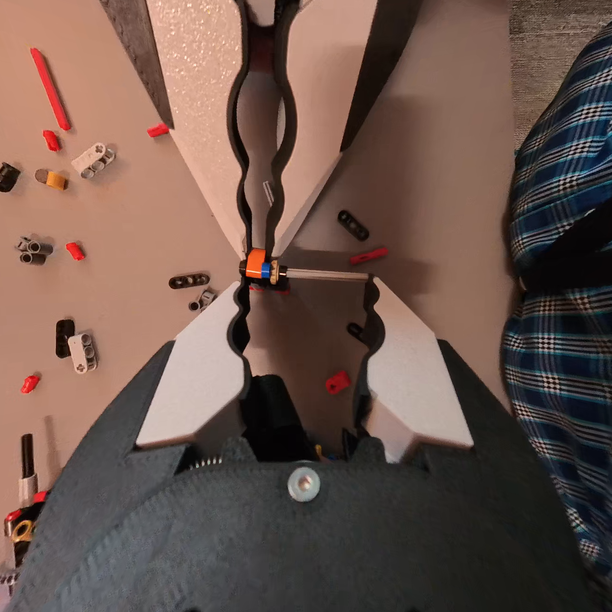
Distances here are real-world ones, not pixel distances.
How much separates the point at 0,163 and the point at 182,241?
0.116 m

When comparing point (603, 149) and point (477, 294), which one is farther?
point (477, 294)

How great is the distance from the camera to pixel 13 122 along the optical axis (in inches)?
6.09

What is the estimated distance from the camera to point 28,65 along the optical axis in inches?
6.06

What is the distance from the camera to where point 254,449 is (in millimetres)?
80

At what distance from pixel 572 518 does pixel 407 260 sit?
0.175m

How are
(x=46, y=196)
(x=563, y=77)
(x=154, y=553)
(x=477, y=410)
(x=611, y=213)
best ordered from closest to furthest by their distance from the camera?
(x=154, y=553) < (x=477, y=410) < (x=611, y=213) < (x=46, y=196) < (x=563, y=77)

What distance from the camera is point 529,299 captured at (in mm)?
150

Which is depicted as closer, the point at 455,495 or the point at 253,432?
the point at 455,495

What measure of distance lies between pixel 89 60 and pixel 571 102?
27.7cm

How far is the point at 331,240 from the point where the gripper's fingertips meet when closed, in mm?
32

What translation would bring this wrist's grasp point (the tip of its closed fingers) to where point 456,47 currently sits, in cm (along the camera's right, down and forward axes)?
(9.4, -14.6, 0.8)

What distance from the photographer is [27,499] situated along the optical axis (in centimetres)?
14.5

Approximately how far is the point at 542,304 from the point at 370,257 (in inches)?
3.73

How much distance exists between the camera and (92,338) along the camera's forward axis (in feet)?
0.524

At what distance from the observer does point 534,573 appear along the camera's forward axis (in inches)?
1.56

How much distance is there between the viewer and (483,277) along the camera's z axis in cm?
16.5

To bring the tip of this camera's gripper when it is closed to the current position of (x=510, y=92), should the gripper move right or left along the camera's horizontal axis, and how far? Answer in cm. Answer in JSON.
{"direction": "right", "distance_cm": 12.9}

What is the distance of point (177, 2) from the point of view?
0.069 meters

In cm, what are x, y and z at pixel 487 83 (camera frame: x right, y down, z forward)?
(11.4, -14.0, 16.1)

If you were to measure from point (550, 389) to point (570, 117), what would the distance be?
14.4 cm

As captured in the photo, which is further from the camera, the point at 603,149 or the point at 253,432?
the point at 603,149

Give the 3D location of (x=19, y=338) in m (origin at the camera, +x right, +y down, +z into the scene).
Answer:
(-0.177, 0.020, 0.158)

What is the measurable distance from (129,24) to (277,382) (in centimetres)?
11.5

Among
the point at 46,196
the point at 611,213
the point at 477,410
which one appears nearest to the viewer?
the point at 477,410

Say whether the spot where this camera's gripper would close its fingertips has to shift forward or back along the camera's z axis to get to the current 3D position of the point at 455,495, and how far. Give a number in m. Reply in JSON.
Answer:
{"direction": "back", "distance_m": 0.104}

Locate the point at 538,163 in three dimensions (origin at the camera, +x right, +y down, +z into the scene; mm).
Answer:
(131, -80, 145)
